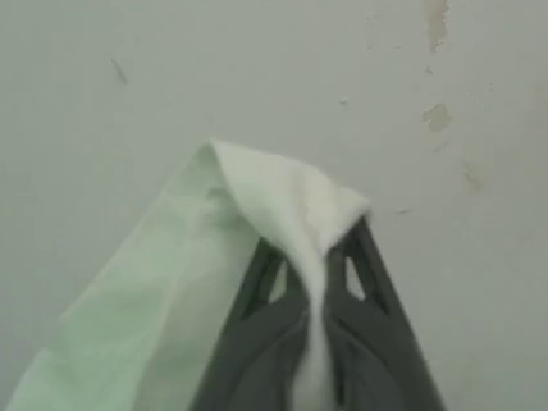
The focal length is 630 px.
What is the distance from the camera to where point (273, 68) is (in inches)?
14.52

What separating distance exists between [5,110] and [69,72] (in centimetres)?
3.9

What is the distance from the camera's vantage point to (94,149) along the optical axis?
363mm

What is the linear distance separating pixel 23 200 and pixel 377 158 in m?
0.202

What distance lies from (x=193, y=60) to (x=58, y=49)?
0.238ft

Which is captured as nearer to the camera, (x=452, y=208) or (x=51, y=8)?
(x=51, y=8)

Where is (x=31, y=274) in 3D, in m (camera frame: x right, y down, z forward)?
(-0.135, 0.038, 0.377)

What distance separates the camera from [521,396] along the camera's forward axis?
0.420 meters

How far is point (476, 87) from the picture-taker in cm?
38.2

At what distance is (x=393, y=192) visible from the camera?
1.276 ft

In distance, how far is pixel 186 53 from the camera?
0.361 meters

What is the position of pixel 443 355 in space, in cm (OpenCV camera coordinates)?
(10.8, 9.5, 41.1)

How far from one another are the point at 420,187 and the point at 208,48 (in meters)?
0.154

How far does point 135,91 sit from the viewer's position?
0.359 meters

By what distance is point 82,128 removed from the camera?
0.360 metres

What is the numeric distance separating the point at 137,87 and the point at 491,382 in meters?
0.288

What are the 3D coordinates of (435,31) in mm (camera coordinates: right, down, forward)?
(98, -106, 374)

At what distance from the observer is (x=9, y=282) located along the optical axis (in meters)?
0.378

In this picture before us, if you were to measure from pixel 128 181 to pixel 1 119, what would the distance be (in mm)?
74
